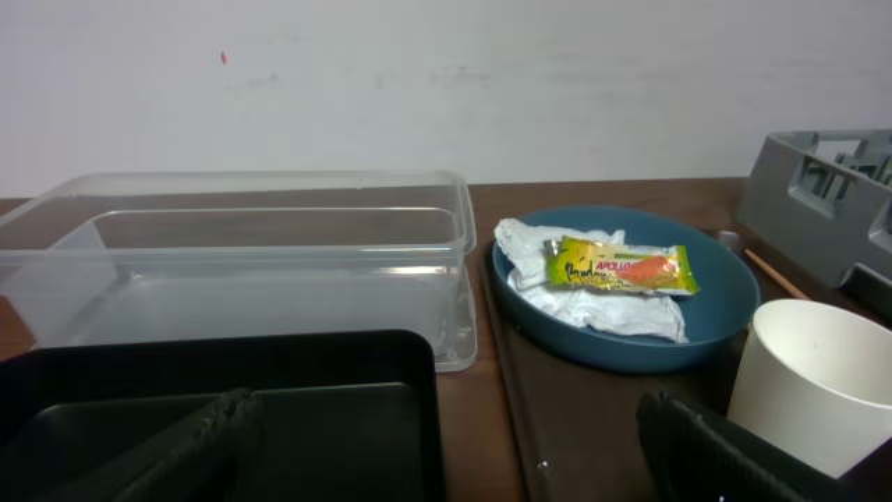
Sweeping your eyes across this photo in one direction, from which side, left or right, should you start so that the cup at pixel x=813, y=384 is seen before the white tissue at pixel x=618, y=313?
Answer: right
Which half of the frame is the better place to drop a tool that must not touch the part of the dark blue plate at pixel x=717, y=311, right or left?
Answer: left
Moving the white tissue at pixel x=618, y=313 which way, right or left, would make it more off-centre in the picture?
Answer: right
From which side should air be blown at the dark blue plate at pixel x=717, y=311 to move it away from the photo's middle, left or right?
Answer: left
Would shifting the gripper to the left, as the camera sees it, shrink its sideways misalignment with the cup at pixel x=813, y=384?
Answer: no
